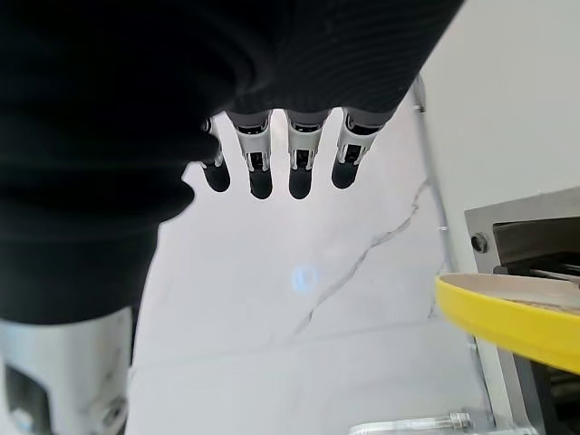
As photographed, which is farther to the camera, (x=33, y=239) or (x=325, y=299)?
(x=325, y=299)

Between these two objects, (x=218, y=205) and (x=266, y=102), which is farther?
(x=218, y=205)

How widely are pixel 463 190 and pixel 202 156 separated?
0.485 metres

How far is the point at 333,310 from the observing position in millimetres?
542

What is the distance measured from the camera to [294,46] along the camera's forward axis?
0.200 feet

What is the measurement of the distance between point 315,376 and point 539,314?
0.467 meters

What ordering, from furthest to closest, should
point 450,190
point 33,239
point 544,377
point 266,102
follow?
point 450,190 > point 544,377 > point 266,102 > point 33,239

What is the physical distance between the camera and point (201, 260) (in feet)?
1.969

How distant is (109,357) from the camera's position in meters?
0.061

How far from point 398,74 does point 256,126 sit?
0.053m

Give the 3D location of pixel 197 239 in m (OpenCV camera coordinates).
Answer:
(-0.168, 0.014, 0.602)

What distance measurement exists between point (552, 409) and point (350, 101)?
17.60 inches

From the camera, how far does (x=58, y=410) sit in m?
0.058

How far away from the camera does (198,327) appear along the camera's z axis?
600 mm

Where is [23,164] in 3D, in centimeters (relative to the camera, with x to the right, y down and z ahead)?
(-3.9, -1.1, 4.4)

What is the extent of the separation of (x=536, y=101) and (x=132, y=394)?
0.816 metres

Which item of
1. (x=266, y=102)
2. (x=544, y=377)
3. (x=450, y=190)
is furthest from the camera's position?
(x=450, y=190)

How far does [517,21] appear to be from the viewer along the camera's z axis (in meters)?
0.258

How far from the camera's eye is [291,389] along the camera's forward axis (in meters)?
0.561

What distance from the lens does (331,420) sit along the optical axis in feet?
1.791

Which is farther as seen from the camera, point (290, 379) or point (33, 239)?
point (290, 379)

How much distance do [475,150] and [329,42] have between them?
1.362ft

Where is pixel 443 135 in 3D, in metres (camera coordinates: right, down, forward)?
(0.275, -0.160, 0.471)
